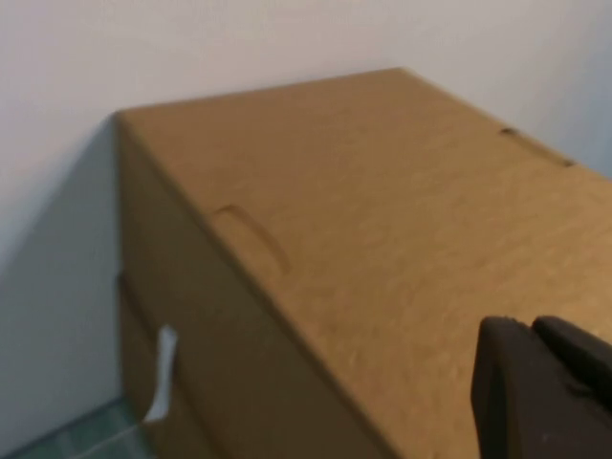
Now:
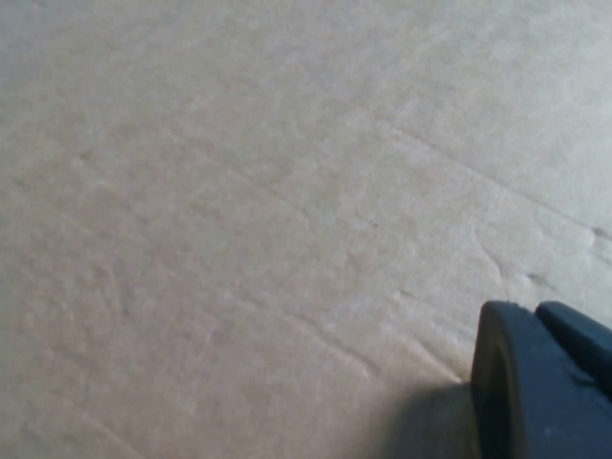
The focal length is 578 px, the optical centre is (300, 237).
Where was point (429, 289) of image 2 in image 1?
hidden
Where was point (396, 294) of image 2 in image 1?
hidden
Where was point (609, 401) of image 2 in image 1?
on the gripper
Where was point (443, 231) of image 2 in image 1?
hidden
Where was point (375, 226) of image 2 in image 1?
hidden
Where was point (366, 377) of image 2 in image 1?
hidden
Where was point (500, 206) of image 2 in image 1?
hidden
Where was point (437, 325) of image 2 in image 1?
hidden
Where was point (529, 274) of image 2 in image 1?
hidden
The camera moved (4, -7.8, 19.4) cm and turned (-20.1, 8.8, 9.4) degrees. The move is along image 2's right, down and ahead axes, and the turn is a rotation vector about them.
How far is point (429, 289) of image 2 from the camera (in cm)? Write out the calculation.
Same point in image 1: hidden, so can't triangulate
Depth ≈ 16.7 cm
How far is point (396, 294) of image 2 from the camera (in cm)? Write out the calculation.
Same point in image 1: hidden, so can't triangulate
Depth ≈ 16.4 cm
